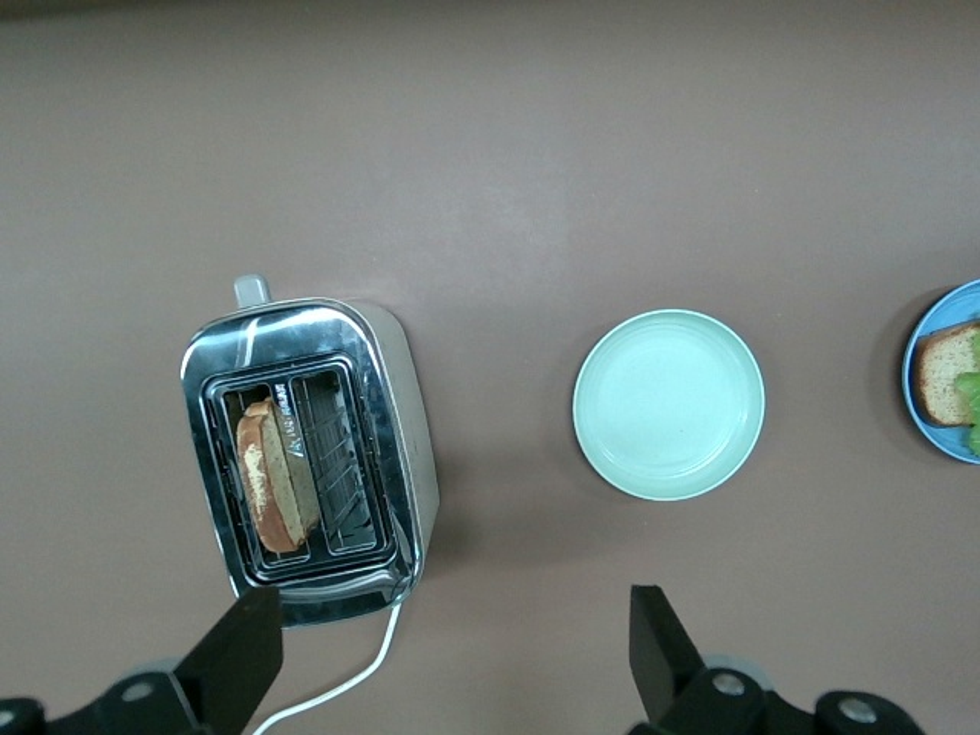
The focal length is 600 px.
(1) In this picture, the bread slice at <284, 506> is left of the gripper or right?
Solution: left
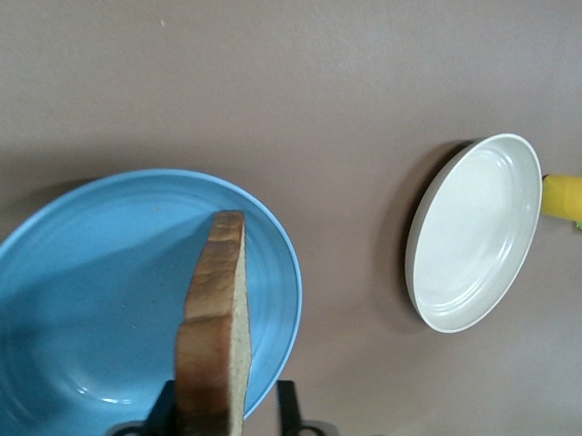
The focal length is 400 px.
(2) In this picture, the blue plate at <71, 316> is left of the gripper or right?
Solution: left
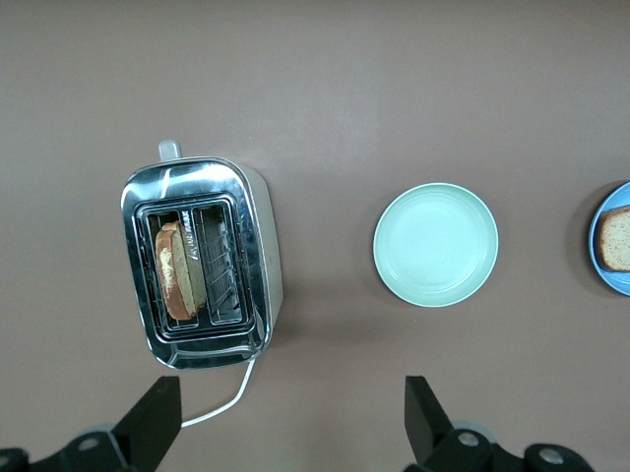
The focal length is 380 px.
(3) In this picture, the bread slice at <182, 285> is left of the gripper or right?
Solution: left
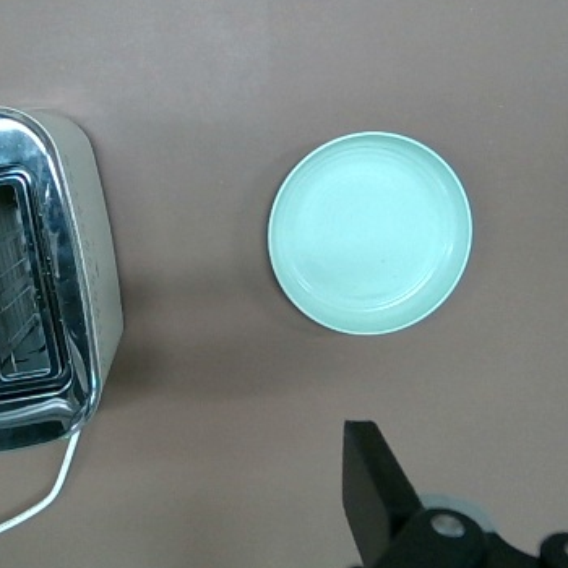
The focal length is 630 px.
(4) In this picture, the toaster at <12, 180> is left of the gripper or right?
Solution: left
